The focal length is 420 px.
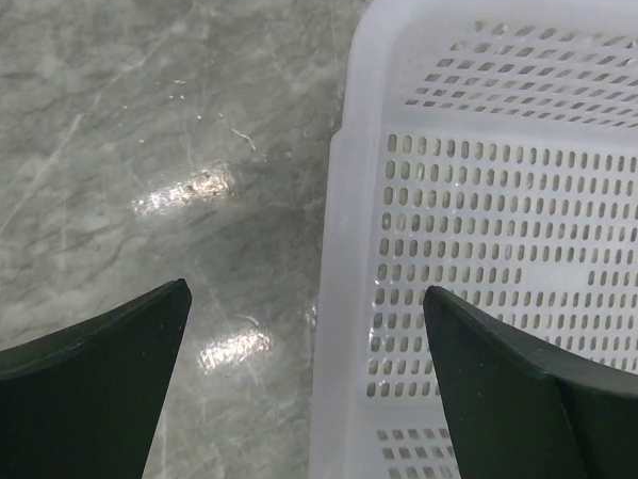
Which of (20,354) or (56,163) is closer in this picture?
(20,354)

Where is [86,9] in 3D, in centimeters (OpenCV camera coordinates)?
(-12.4, -12.3, 22.2)

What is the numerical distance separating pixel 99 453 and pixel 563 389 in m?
0.095

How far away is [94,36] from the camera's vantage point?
0.737 ft

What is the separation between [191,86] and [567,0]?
183 mm

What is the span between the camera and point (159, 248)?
0.245 metres

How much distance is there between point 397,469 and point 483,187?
18.0 centimetres

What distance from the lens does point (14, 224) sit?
0.230 m

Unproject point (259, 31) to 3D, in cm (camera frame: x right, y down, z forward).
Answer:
(-3.4, -11.8, 23.7)

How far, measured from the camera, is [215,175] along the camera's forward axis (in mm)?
244

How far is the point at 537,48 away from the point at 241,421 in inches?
10.25

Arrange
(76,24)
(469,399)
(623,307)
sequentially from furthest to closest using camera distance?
(623,307)
(76,24)
(469,399)

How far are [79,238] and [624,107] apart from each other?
32.2 cm

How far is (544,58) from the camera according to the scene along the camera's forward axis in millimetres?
183

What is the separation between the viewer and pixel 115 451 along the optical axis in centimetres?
9.9

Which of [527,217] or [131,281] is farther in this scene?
[527,217]

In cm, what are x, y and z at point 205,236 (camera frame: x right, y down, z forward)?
(-6.7, -0.2, 24.8)

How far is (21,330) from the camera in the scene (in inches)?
9.38

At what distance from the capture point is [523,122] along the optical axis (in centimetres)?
26.5

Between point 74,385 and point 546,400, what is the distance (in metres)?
0.088

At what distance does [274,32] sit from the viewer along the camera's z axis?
23.9 cm

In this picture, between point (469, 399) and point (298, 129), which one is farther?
point (298, 129)

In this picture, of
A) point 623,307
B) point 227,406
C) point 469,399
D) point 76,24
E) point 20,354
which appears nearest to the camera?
point 20,354
